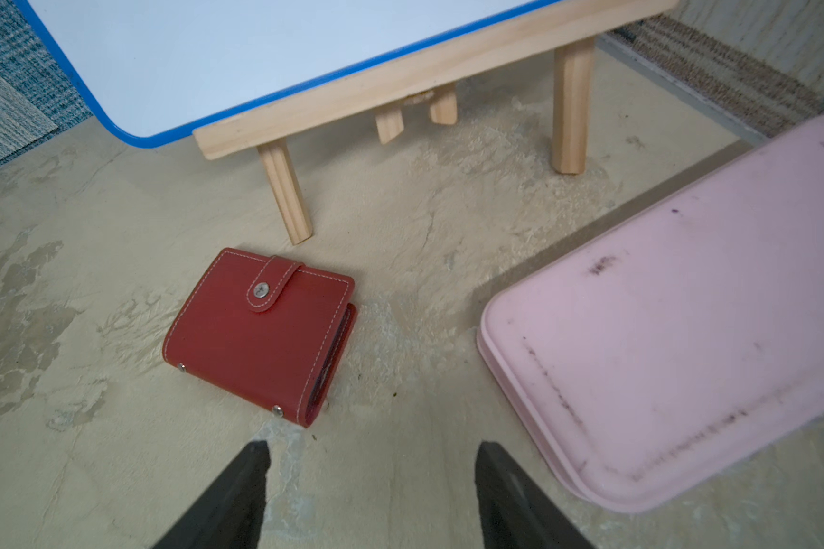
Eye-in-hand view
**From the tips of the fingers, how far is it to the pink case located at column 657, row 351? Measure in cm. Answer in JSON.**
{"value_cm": 12.1}

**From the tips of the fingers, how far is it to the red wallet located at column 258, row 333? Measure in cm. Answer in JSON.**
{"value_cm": 11.6}

